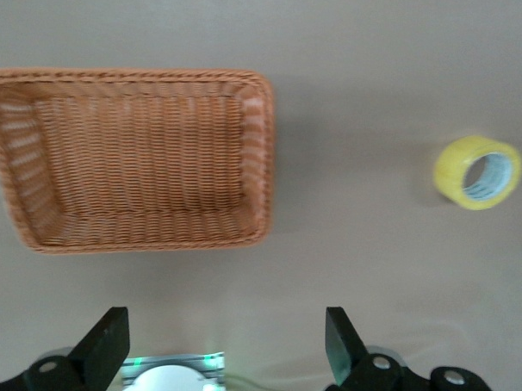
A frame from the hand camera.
Cam-frame fingertip up/down to face the brown basket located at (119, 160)	up
sensor-to-brown basket distance	18.8 inches
the brown basket L/R of the gripper	left
